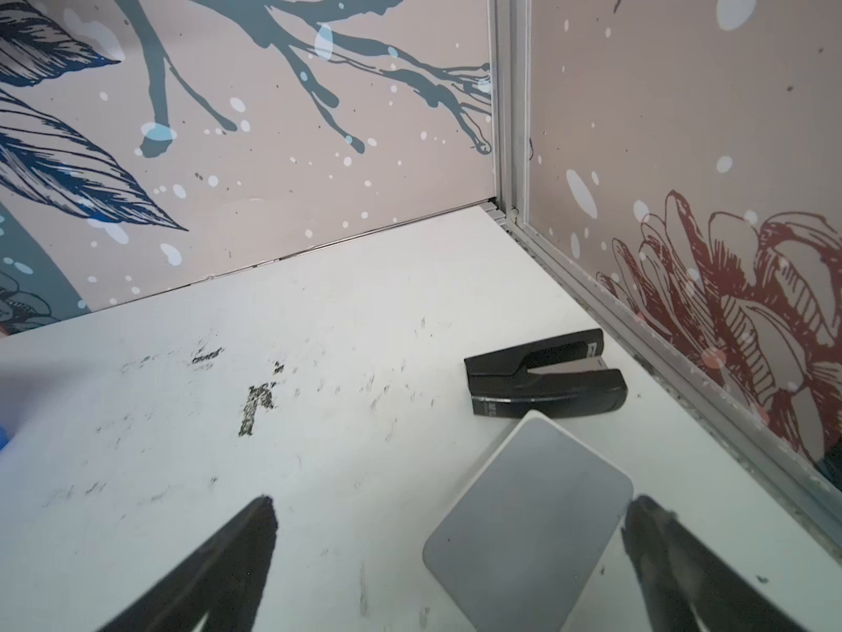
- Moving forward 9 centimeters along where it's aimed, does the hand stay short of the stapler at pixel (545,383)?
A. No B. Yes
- B.
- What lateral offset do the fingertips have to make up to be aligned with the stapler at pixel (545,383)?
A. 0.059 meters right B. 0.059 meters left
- A.
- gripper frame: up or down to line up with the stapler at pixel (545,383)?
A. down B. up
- A.
